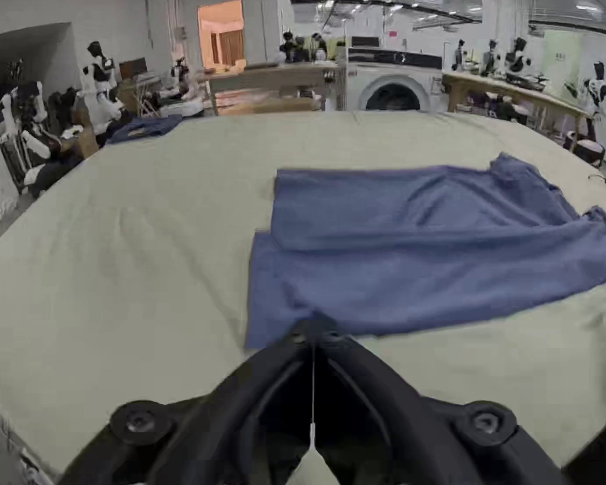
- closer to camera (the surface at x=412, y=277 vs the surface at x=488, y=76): surface at x=412, y=277
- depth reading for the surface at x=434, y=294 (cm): 24.1
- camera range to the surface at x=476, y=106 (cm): 367.0
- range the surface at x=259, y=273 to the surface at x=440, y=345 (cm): 20.3
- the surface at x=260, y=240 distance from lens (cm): 32.0
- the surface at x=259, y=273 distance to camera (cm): 28.0
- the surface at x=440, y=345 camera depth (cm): 20.2
